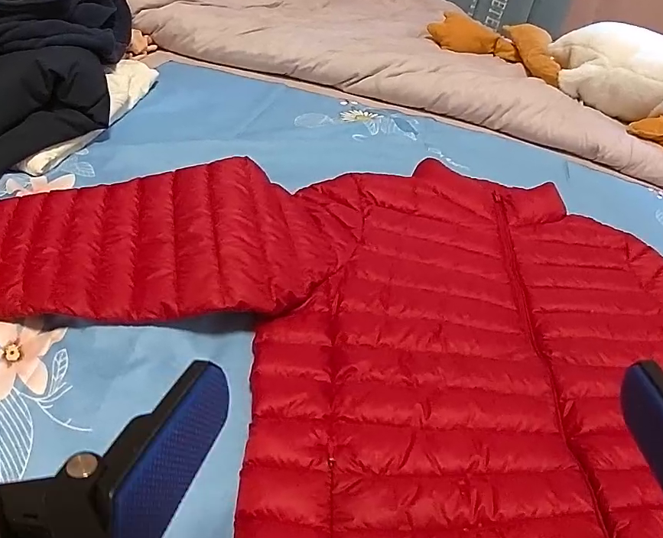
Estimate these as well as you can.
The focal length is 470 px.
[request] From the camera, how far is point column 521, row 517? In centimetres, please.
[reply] 22.7 centimetres
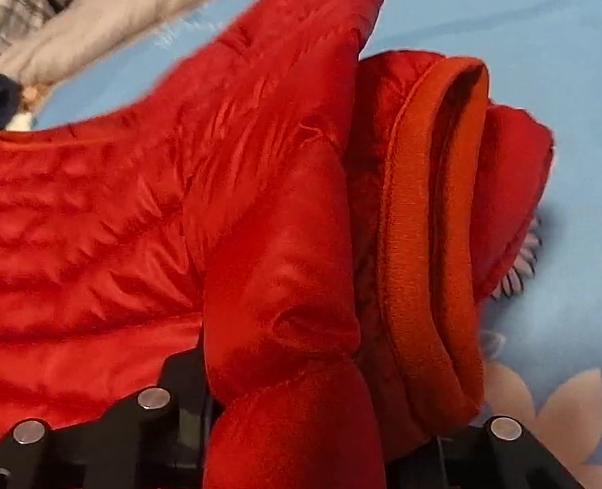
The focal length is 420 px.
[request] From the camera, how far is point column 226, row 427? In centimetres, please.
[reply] 6.9 centimetres
